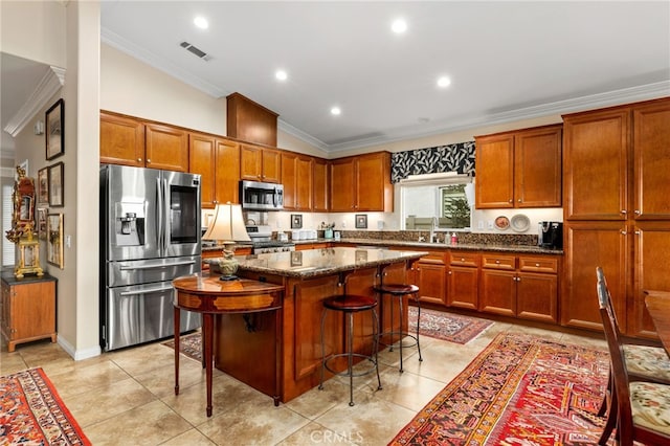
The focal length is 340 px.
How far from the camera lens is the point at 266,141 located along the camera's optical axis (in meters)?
5.88

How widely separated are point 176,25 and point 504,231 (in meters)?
5.04

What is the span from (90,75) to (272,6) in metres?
1.88

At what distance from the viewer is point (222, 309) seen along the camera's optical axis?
2.22 metres

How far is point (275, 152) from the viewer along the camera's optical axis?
589 centimetres

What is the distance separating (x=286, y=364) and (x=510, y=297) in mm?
3199

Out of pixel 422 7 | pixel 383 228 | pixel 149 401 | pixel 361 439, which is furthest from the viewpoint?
pixel 383 228

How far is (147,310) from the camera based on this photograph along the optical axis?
3592mm

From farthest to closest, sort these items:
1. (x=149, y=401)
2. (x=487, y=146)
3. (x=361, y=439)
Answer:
1. (x=487, y=146)
2. (x=149, y=401)
3. (x=361, y=439)

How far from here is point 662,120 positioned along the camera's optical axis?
11.3 feet

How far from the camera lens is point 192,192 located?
4.01 meters

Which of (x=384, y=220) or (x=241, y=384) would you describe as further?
(x=384, y=220)

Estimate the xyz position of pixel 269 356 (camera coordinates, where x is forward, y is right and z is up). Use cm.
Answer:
(249, -48, -98)

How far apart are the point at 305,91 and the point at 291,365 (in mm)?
3960

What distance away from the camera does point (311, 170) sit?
6.54 meters

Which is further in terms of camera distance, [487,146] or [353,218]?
[353,218]

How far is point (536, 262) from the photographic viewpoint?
413 centimetres

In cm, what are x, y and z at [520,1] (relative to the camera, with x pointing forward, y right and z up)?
(296, 161, 192)

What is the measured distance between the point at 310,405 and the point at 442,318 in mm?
2685

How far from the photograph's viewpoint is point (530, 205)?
4469 mm

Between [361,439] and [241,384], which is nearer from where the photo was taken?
[361,439]

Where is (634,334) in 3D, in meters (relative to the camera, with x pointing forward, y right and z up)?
(3.55, 3.13, -1.16)

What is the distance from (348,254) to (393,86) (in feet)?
8.38
